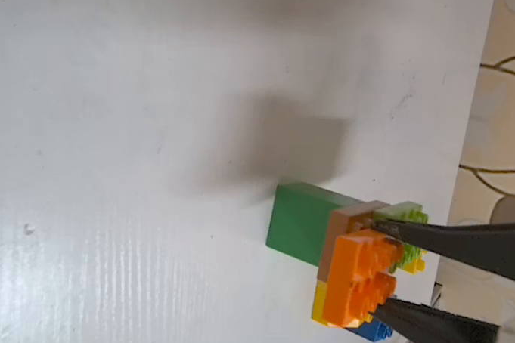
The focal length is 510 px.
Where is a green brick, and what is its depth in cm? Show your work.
Pixel: (307, 202)
Endpoints: (297, 259), (321, 187)
Size in pixels = √((321 − 297)² + (259 − 187)²) = 76 px
Real size ≈ 3.7 cm
Depth = focal length × real size ÷ size in pixels = 510 × 3.7 ÷ 76 = 24.8 cm
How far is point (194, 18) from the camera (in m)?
0.182
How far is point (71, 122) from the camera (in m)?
0.148
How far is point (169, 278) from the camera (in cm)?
20.4
